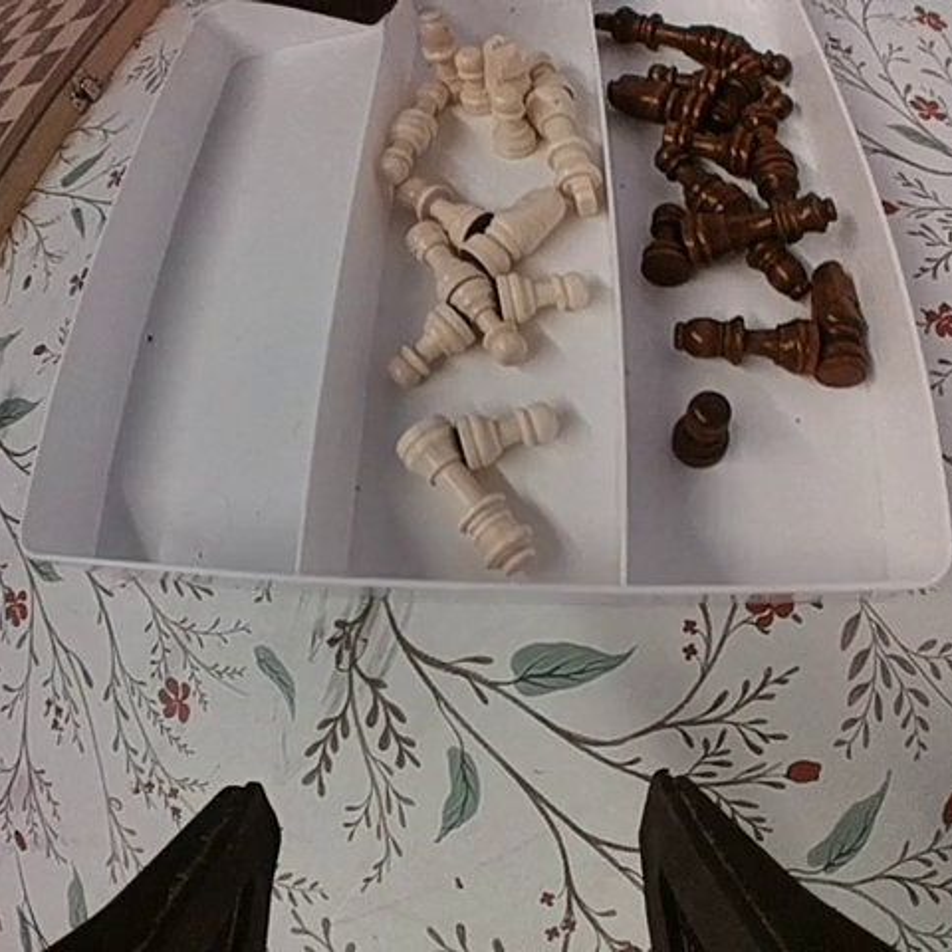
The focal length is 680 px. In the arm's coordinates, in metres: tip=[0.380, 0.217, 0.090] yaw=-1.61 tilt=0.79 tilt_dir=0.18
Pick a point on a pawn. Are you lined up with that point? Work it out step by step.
Pawn: pixel (488, 437)
Where the gripper would land, going straight down: (520, 761)
Offset right in the picture ≈ -0.005 m
Offset up in the picture ≈ 0.090 m
Picture right, in the arm's axes = (cos(yaw), sin(yaw)) = (cos(-1.61), sin(-1.61)) = (-0.039, -0.999)
Picture up, in the arm's axes = (-sin(yaw), cos(yaw)) = (0.999, -0.039)
Move = offset right * picture right + offset up * picture up = -0.005 * (-0.039, -0.999) + 0.090 * (0.999, -0.039) = (0.090, 0.001) m
Goal = tip + move = (0.380, 0.217) + (0.090, 0.001) = (0.470, 0.218) m
Length of the move = sqrt(0.090^2 + 0.001^2) = 0.090 m
Lined up (within 0.02 m)? 0.090 >= 0.02, so no
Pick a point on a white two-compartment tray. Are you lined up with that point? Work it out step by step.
White two-compartment tray: pixel (229, 417)
Where the gripper would land, going straight down: (520, 761)
Offset right in the picture ≈ -0.094 m
Offset up in the picture ≈ 0.110 m
Picture right, in the arm's axes = (cos(yaw), sin(yaw)) = (cos(-1.61), sin(-1.61)) = (-0.039, -0.999)
Picture up, in the arm's axes = (-sin(yaw), cos(yaw)) = (0.999, -0.039)
Move = offset right * picture right + offset up * picture up = -0.094 * (-0.039, -0.999) + 0.110 * (0.999, -0.039) = (0.114, 0.090) m
Goal = tip + move = (0.380, 0.217) + (0.114, 0.090) = (0.494, 0.307) m
Length of the move = sqrt(0.114^2 + 0.090^2) = 0.145 m
Lined up (within 0.02 m)? 0.145 >= 0.02, so no
